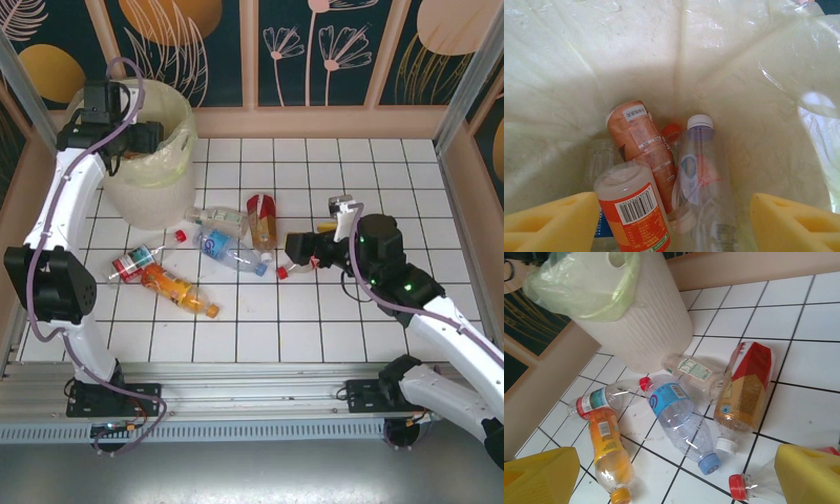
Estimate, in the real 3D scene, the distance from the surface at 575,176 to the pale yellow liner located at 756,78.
The real-world distance between the surface at 575,176 and the pale yellow liner located at 756,78 is approximately 23.0 centimeters.
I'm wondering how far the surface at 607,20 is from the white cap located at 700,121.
Going straight from the white cap located at 700,121 to the surface at 607,20 covers 13.8 centimeters.
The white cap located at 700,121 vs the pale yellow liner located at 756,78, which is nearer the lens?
Depth-wise, of the white cap located at 700,121 and the pale yellow liner located at 756,78, the nearer is the pale yellow liner.
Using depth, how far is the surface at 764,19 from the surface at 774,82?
The actual distance between the surface at 764,19 and the surface at 774,82 is close to 4.1 centimeters.
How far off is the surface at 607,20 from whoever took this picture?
In this image, the depth of the surface at 607,20 is roughly 16.3 centimeters.
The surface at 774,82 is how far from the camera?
The range from the camera to the surface at 774,82 is 14.2 centimeters.
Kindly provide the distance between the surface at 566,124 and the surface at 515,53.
Going straight from the surface at 566,124 to the surface at 515,53 covers 9.2 centimeters.
